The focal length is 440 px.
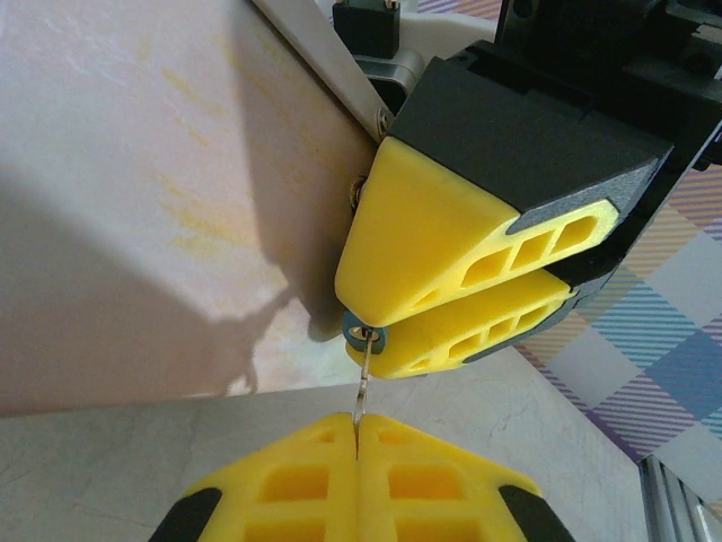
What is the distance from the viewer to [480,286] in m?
0.097

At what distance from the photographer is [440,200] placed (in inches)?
3.60

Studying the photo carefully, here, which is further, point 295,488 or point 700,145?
point 700,145

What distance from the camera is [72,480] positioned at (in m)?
0.190

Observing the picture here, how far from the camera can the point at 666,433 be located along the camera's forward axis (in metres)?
0.587

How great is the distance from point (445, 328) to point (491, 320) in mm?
12

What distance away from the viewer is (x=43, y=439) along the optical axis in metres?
0.195

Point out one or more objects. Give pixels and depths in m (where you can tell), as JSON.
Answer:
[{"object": "padlock", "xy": [377, 337], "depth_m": 0.113}, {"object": "thin silver key", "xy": [361, 390]}, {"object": "pink box", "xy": [147, 203]}]

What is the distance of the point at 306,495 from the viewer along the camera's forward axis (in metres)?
0.073

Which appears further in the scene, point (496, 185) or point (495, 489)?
point (496, 185)

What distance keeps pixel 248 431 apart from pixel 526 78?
0.231 metres

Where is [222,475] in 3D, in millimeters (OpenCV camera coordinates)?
(-20, 31, 67)

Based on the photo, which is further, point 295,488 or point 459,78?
point 459,78

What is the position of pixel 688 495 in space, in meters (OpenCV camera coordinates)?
(0.430, 0.286, 0.565)

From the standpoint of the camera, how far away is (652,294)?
1.878 feet

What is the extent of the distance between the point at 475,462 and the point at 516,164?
0.195ft

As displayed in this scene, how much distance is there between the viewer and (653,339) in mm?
578

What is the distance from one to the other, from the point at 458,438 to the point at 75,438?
0.931 feet
